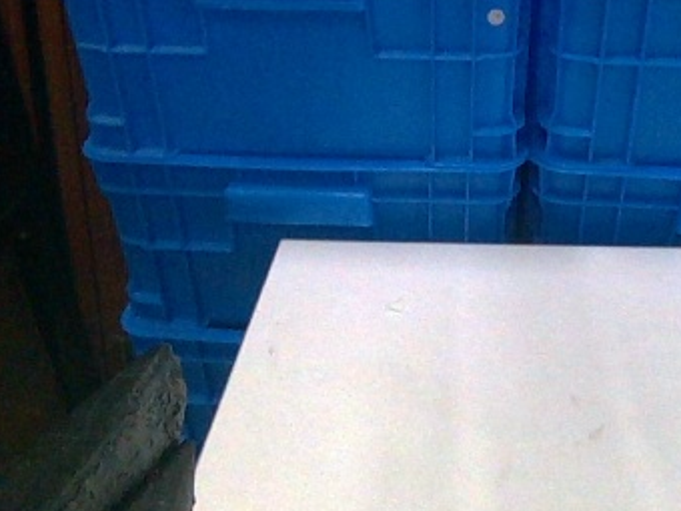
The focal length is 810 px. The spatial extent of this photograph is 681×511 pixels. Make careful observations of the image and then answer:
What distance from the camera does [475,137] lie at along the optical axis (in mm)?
535

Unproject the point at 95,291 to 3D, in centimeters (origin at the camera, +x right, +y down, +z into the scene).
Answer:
(-31.6, 4.5, 111.7)

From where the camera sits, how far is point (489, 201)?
0.56m

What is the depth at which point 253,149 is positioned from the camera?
1.850 ft

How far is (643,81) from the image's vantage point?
1.630 feet

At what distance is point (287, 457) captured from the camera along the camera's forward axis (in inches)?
16.66

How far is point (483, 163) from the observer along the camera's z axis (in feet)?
1.78

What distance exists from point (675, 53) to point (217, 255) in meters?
0.36

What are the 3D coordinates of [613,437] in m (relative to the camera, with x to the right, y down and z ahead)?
(0.142, 0.095, 0.412)

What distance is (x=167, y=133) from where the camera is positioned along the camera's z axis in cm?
56.7

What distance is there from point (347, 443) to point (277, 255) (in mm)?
177

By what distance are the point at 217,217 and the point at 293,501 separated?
0.843ft

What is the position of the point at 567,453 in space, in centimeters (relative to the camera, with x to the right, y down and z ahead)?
(11.5, 10.1, 40.6)

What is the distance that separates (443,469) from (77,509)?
0.35m

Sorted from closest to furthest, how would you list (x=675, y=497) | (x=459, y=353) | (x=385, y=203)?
(x=675, y=497) → (x=459, y=353) → (x=385, y=203)

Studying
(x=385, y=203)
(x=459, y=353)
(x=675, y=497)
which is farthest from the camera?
(x=385, y=203)

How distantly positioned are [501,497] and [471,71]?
0.858 ft

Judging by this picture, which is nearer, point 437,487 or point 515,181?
point 437,487

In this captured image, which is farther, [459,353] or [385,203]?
[385,203]

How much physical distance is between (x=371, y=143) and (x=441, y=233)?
3.40 inches

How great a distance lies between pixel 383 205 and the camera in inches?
22.55

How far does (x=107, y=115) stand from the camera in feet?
1.86
